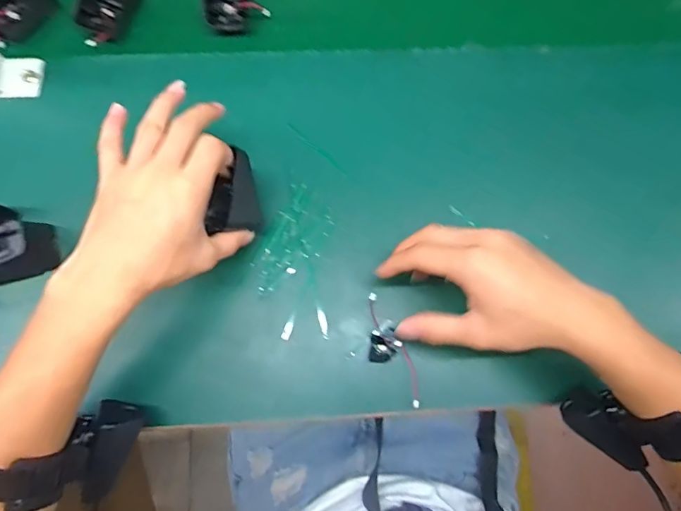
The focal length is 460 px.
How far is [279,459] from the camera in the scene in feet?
1.72

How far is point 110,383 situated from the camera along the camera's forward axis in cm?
40.3

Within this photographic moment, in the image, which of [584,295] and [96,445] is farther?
[96,445]

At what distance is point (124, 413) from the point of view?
366 mm

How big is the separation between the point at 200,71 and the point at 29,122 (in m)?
0.17

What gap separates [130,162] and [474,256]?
0.25 metres

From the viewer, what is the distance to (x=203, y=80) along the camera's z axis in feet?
1.51

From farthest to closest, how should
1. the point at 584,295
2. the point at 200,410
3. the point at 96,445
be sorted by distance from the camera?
the point at 200,410 > the point at 96,445 > the point at 584,295

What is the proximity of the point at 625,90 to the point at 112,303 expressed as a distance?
2.130ft

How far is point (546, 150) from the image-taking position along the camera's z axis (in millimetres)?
692

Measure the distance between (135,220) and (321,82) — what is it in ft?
0.77

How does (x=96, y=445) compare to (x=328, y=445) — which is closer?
(x=96, y=445)

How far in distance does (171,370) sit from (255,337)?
7.5 cm

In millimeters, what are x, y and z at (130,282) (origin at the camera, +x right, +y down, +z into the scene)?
(-136, 18, 311)

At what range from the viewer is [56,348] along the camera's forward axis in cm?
30.2

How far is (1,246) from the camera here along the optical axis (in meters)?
0.41

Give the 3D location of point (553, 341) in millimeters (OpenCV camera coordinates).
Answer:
(141, 57, 296)

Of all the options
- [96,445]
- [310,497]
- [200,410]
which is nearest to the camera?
[96,445]

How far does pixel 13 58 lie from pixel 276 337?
1.223ft

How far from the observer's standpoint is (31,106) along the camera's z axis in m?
0.47

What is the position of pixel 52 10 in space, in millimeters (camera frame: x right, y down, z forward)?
(-285, -244, 482)

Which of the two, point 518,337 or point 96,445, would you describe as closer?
point 518,337

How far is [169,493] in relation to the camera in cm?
108.2
